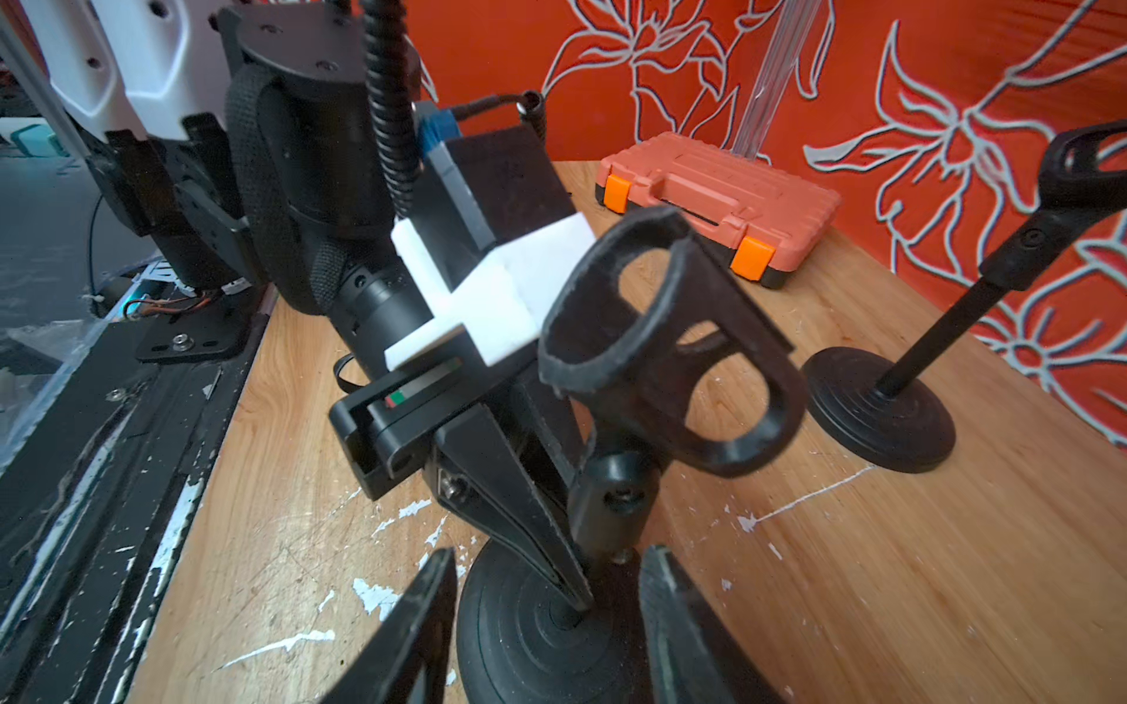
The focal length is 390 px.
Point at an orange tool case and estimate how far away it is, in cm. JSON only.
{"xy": [757, 211], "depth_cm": 45.7}
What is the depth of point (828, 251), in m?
0.526
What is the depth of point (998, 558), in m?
0.264
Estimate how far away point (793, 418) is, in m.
0.072
